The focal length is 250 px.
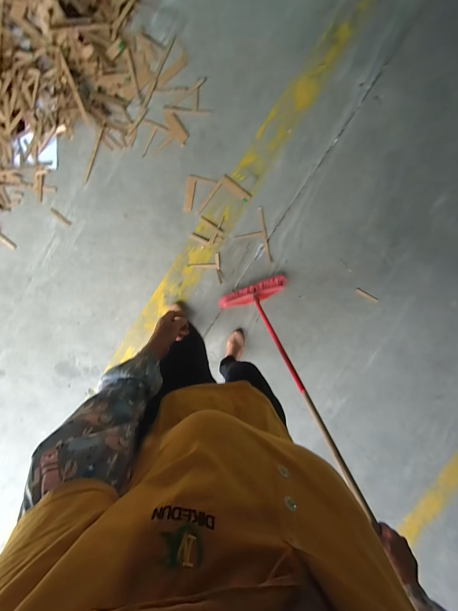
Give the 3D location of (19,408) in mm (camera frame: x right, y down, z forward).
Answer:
(-1082, 529, 1270)

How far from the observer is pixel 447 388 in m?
1.272

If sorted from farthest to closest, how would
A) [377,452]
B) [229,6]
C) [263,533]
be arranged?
[377,452] > [229,6] > [263,533]

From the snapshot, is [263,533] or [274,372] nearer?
[263,533]

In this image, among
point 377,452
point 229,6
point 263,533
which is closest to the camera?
point 263,533

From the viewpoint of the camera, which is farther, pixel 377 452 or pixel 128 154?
pixel 377 452

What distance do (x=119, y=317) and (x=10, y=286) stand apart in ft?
1.716

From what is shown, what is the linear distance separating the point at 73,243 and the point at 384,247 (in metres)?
1.520

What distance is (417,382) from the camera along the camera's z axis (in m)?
1.292

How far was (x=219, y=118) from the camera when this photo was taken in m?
1.127

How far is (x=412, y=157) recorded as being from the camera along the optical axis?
1.132 metres

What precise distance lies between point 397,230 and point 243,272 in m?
0.783

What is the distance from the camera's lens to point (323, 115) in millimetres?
1117

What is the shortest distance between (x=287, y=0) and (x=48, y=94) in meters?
1.109

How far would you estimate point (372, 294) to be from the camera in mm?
1266

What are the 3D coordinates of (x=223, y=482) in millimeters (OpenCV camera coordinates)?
(-5, 157, 219)

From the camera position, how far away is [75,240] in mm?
1180

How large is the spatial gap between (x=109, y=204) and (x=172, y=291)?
496mm

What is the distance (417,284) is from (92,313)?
165.3 centimetres

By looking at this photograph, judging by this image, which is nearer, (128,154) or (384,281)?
(128,154)

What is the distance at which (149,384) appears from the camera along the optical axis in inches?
17.61

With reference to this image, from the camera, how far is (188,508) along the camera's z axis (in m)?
0.187

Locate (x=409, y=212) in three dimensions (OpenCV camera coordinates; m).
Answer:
(0.868, -0.448, 1.182)
